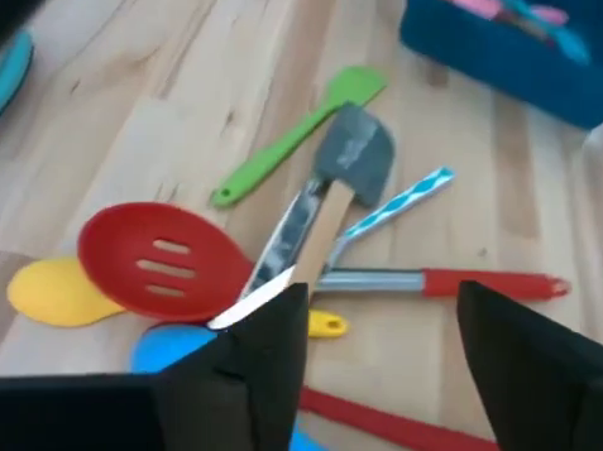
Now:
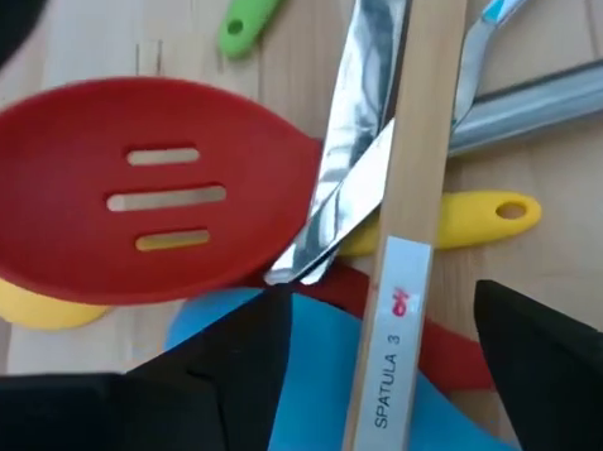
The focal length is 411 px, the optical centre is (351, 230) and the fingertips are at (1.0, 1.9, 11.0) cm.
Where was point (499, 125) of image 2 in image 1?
[340, 284]
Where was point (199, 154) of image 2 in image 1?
[189, 251]
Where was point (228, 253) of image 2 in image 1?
[191, 305]
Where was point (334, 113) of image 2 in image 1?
[268, 255]
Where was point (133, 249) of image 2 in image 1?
[145, 289]
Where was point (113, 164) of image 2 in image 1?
[147, 243]
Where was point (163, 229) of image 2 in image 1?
[161, 284]
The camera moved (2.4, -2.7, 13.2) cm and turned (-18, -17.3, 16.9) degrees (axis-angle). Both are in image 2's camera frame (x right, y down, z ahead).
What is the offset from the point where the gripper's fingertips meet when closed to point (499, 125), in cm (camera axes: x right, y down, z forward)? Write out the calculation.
Match in image 1: (340, 284)
Lens distortion: small, but the shift is too small to rely on once the turn is undone
Estimated depth ≈ 12.5 cm
Right of the camera = (x − centre x) × depth ÷ focal length = (499 − 351) × 12.5 ÷ 411 = 4.5 cm
Down from the camera = (y − centre y) × depth ÷ focal length = (125 − 230) × 12.5 ÷ 411 = -3.2 cm
From the fingertips = (right, down, depth) − fingertips = (4.5, -3.2, 12.5) − (1.0, 1.9, 11.0) = (3.5, -5.1, 1.5) cm
Between the fingers? no
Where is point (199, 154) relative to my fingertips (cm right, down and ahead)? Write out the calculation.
Match in image 1: (189, 251)
Lens distortion: small
With the camera's turn undone = (189, 251) rotated by (18, 17.3, -16.9) degrees = (312, 150)
Parallax in x = 312 − 199 = 113 px
Pixels from centre = 312 − 351 = -39 px
Depth = (focal length × move right − pixels from centre × move ahead) ÷ parallax = (411 × 2.4 − (-39) × 13.2) ÷ 113 = (986.4 − (-514.8)) ÷ 113 = 1501.2 ÷ 113 = 13.3 cm
Right of the camera = (x − centre x) × depth ÷ focal length = (199 − 351) × 13.3 ÷ 411 = -4.9 cm
Down from the camera = (y − centre y) × depth ÷ focal length = (154 − 230) × 13.3 ÷ 411 = -2.5 cm
From the fingertips = (right, down, depth) − fingertips = (-4.9, -2.5, 13.3) − (1.0, 1.9, 11.0) = (-5.9, -4.4, 2.3) cm
Between the fingers? no
